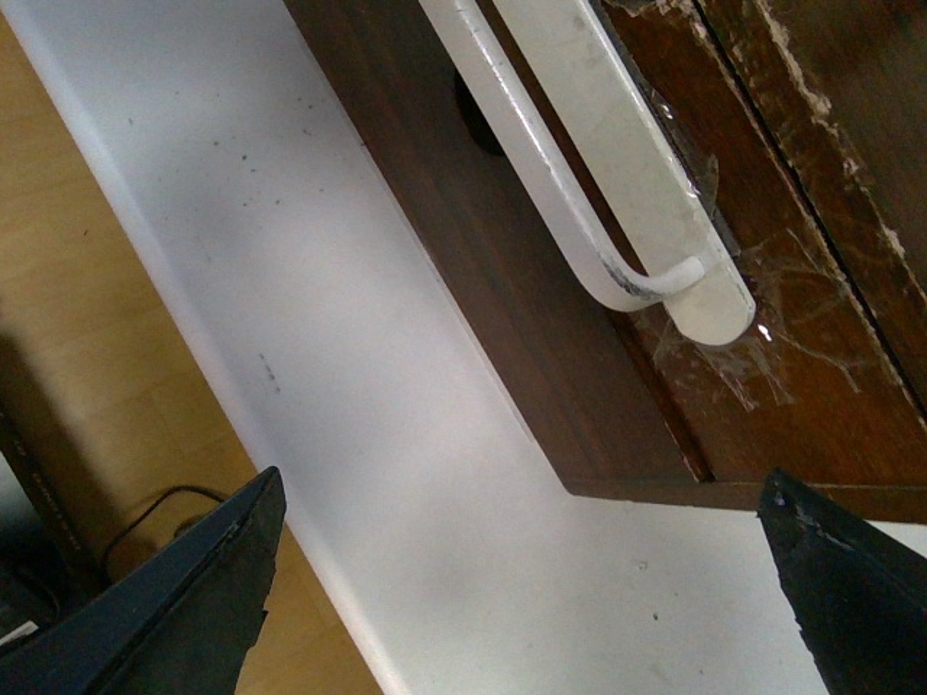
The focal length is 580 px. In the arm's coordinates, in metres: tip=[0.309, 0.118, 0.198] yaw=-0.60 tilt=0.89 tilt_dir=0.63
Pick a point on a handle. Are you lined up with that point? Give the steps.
Handle: pixel (642, 180)
Where the gripper would land, going straight down: (316, 511)
Gap right in the picture ≈ 0.054 m
Gap up in the picture ≈ 0.089 m
Picture right, in the arm's axes = (cos(yaw), sin(yaw)) = (cos(-0.60), sin(-0.60)) = (0.825, -0.565)
Picture up, in the arm's axes = (-sin(yaw), cos(yaw)) = (0.565, 0.825)
Move = gap right * picture right + gap up * picture up = 0.054 * (0.825, -0.565) + 0.089 * (0.565, 0.825) = (0.095, 0.043) m
Target = tip + move = (0.309, 0.118) + (0.095, 0.043) = (0.404, 0.161) m
Length of the move = sqrt(0.095^2 + 0.043^2) = 0.104 m
Lined up (within 0.02 m)? 0.104 >= 0.02, so no
